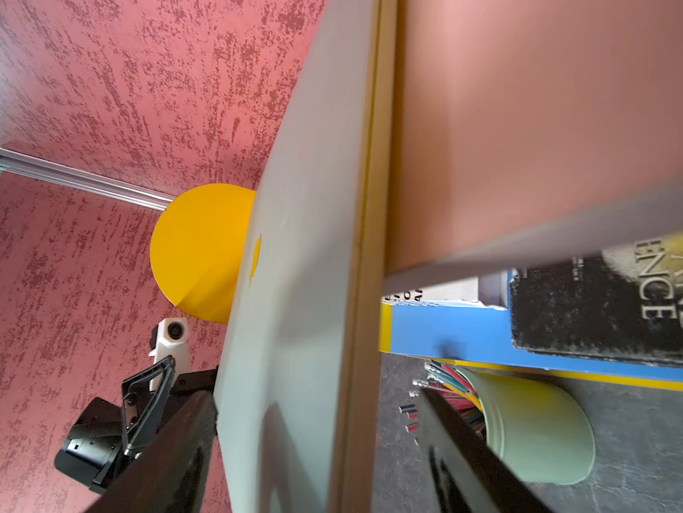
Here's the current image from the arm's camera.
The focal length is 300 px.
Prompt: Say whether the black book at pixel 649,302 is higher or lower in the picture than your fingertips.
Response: In the picture, the black book at pixel 649,302 appears higher than the fingertips.

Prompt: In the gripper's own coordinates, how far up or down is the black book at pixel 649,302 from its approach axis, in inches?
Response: The up/down move of the end effector in its own frame that lines it up with the black book at pixel 649,302 is 1.7 inches down.

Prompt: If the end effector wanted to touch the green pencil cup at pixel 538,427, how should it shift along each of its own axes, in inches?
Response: Estimate: 9.6 inches to the right, 9.1 inches down and 5.8 inches forward.

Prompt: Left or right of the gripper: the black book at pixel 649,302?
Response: Right, no doubt.

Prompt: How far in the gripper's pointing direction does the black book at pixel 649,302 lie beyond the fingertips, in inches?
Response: About 4.1 inches along the axis.

